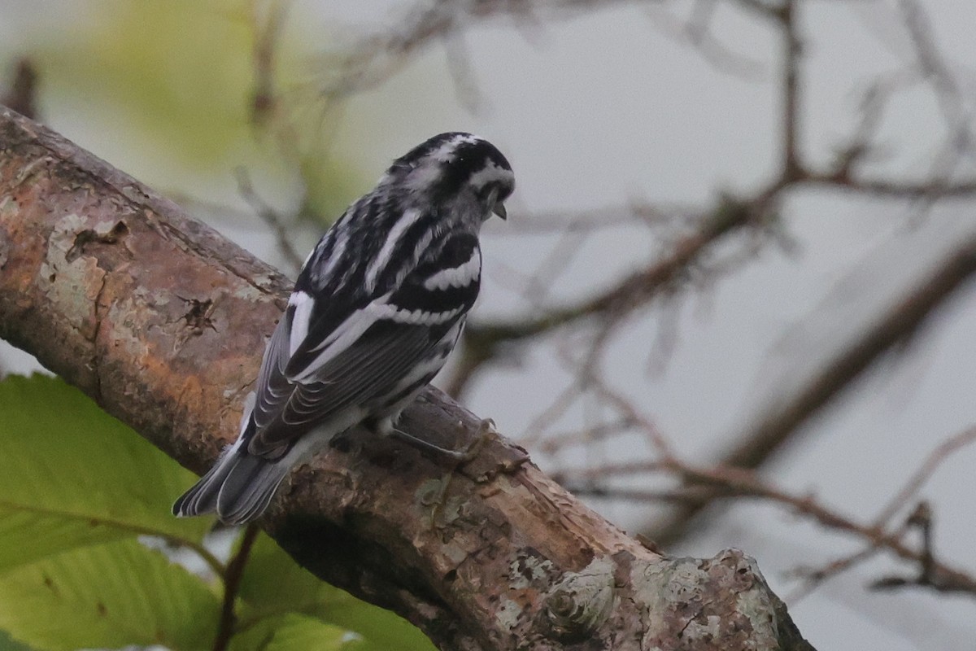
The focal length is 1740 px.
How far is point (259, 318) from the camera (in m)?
0.418
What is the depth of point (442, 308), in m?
0.440
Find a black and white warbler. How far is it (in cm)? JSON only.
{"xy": [363, 321], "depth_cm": 42.8}
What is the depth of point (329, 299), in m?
0.424
